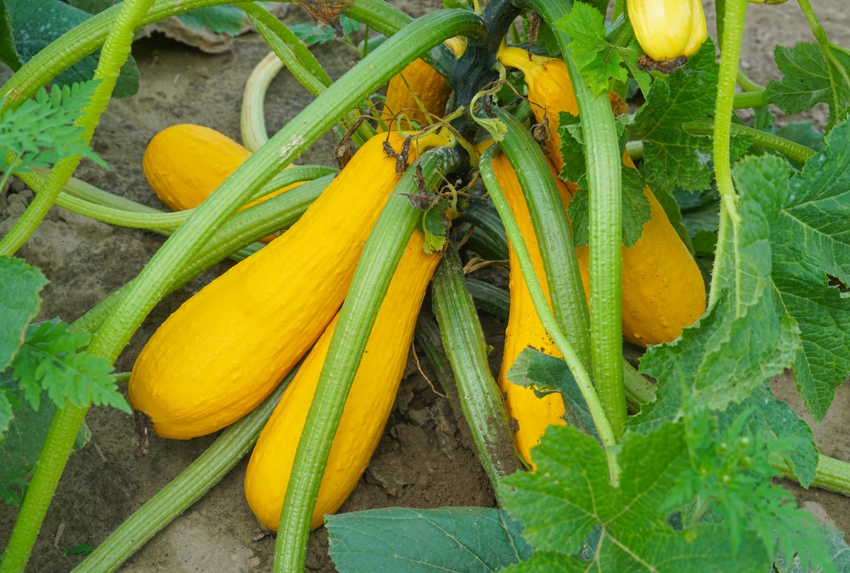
Camera-to-squash stem attachment at pixel (348, 355) range? Tell me briefly. Its depth is about 26.8 in.
How far is the elongated yellow squash at pixel (263, 306) from where the picture was taken? Answer in a sentence. The elongated yellow squash at pixel (263, 306) sits about 29.6 in away.
I'm about to grab the elongated yellow squash at pixel (263, 306). How wide is it? Tell me briefly. 2.7 in, roughly.
From this vantage point, how far off is the green leaf at pixel (620, 508)? Tell me briefly. About 22.1 in from the camera.
Tell me how long the elongated yellow squash at pixel (263, 306) is, end to end. Tell me briefly. It's 9.8 in long.
